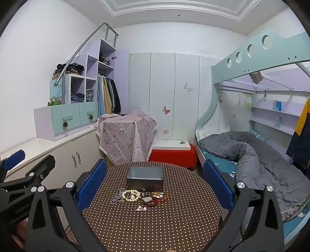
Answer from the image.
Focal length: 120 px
Give me the depth of the spot at (73, 53). (Unit: m)
=> 1.109 m.
Distance of the round table at (151, 223) relative to the spot at (148, 57) in m?
=> 2.006 m.
The spot at (77, 81): less than 0.56 m from camera? Return a boolean.
=> False
Figure out whether the round table at (151, 223) or the spot at (148, 57) is nearer the camera.
=> The round table at (151, 223).
Depth reading at the spot at (190, 64) in m?
=> 1.657 m.
How long would a straight line from the spot at (71, 127) to the spot at (190, 64) be in m?
=> 1.833 m.
